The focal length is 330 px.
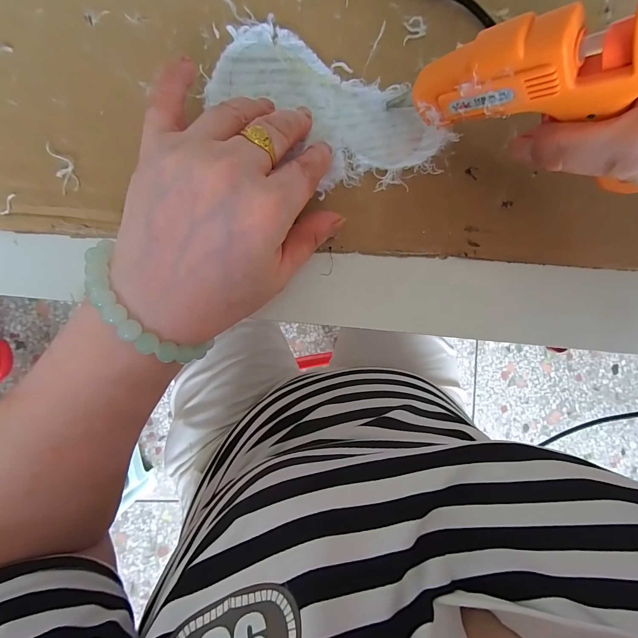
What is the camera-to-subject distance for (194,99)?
18.8 cm

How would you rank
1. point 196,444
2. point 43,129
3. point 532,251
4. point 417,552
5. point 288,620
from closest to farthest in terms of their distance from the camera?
point 288,620, point 417,552, point 43,129, point 532,251, point 196,444

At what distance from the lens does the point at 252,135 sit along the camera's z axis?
5.93 inches

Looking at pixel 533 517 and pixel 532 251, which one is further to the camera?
pixel 532 251

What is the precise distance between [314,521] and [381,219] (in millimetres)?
171

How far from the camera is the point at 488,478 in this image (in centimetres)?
16.9

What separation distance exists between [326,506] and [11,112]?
0.259 m

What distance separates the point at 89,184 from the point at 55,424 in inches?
5.05

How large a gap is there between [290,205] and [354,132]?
8.7cm

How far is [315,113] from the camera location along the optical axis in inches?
8.02

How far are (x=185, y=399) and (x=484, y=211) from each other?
0.358m

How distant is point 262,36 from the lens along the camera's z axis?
0.643ft

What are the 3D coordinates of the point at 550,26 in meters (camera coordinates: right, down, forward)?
(0.092, -0.116, 0.132)

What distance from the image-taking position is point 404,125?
0.692 feet

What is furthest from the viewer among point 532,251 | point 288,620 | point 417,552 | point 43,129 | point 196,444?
point 196,444

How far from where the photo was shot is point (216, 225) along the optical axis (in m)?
0.142

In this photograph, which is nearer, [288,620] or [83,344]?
[288,620]

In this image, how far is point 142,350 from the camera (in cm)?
15.2

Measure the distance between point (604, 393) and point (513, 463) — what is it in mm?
1334

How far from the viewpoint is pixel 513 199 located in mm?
225

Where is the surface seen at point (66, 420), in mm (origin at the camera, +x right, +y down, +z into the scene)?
(-122, 49, 160)

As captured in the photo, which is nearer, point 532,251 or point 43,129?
point 43,129

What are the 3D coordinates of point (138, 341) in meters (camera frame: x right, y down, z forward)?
(-0.082, 0.010, 0.151)
